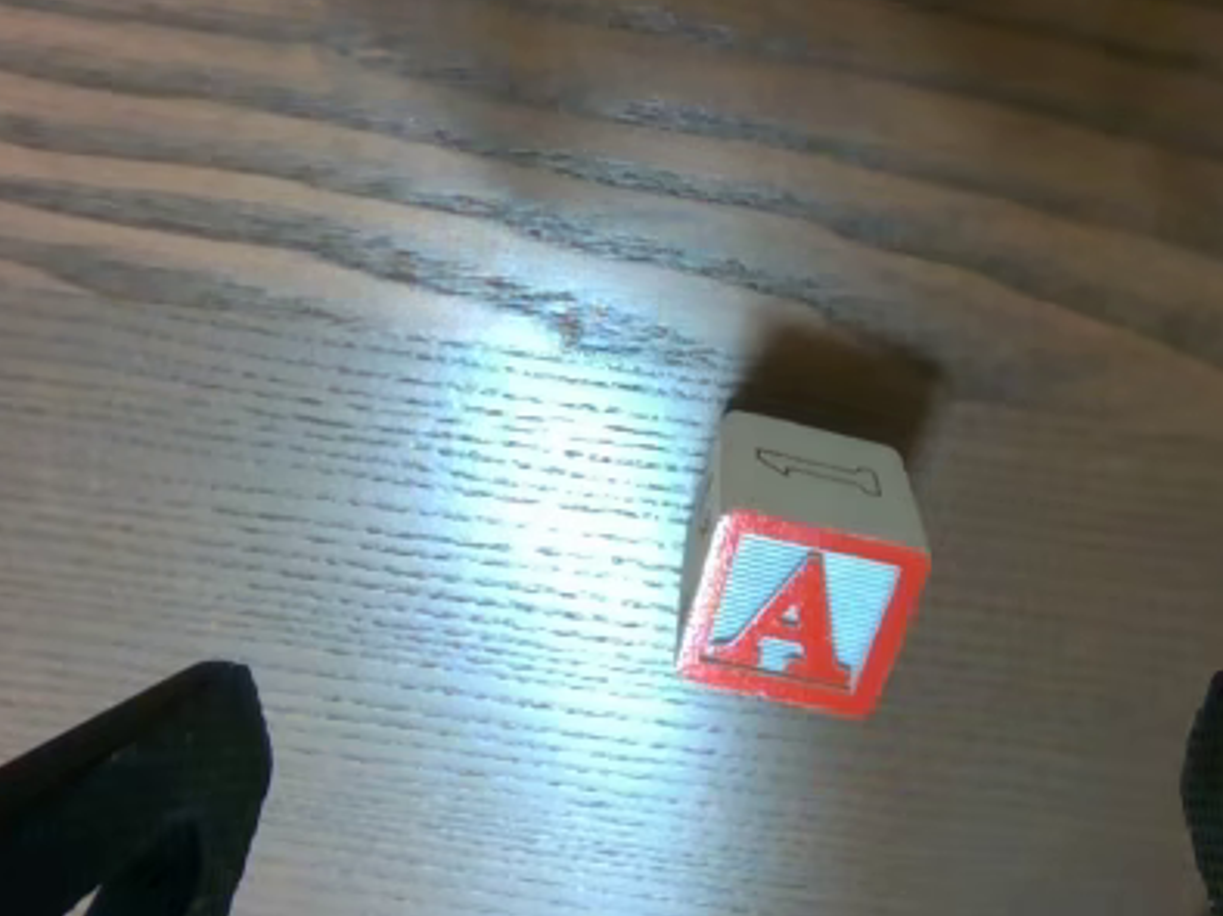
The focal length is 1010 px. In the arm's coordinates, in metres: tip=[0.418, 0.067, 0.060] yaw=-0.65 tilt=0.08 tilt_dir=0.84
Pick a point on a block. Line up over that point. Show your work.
Block: pixel (808, 541)
Spot straight below the gripper: (705, 479)
Gap right in the picture ~ 0.014 m
Gap up in the picture ~ -0.005 m
Picture right, in the arm's axes = (cos(yaw), sin(yaw)) = (cos(-0.65), sin(-0.65)) = (0.796, -0.605)
Picture up, in the arm's axes = (-sin(yaw), cos(yaw)) = (0.605, 0.796)
Move = gap right * picture right + gap up * picture up = 0.014 * (0.796, -0.605) + (-0.005) * (0.605, 0.796) = (0.008, -0.012) m
New position = tip + move = (0.418, 0.067) + (0.008, -0.012) = (0.426, 0.055) m
Distance to move = sqrt(0.008**2 + (-0.012)**2) = 0.014 m
Lined up before moving (within 0.02 m)? 0.014 < 0.02, so yes
